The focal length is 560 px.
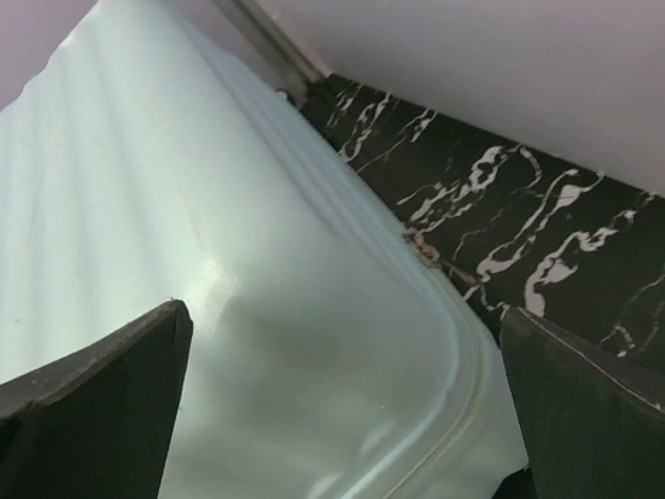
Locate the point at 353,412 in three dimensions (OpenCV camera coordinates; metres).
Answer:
(0.008, 0.060, 0.203)

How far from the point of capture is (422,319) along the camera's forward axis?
0.22m

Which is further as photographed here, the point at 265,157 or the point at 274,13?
the point at 274,13

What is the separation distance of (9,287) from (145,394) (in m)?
0.18

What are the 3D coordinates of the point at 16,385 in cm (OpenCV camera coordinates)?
(-5.2, 2.2, 9.2)

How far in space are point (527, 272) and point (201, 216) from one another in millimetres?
271

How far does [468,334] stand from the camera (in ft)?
0.82

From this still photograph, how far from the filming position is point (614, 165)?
0.37 meters

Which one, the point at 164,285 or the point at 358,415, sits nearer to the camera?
the point at 164,285

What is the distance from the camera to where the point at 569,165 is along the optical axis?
41.0cm

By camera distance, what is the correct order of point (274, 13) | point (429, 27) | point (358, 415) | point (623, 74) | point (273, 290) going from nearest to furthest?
point (273, 290), point (358, 415), point (623, 74), point (429, 27), point (274, 13)

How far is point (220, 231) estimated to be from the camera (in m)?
0.18

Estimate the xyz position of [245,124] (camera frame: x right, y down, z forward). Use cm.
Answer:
(-3.7, -5.3, 23.6)

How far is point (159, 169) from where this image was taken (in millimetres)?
223

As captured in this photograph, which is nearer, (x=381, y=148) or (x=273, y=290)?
(x=273, y=290)

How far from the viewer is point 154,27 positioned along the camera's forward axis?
0.34 m

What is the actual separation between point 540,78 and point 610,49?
0.222 ft

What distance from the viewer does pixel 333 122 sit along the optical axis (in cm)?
60.5

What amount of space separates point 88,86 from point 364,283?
0.790 feet

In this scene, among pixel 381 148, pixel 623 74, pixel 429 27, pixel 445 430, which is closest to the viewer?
pixel 445 430

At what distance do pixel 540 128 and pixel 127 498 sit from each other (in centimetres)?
37.1

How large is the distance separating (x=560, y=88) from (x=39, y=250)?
0.990ft

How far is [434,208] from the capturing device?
1.528ft
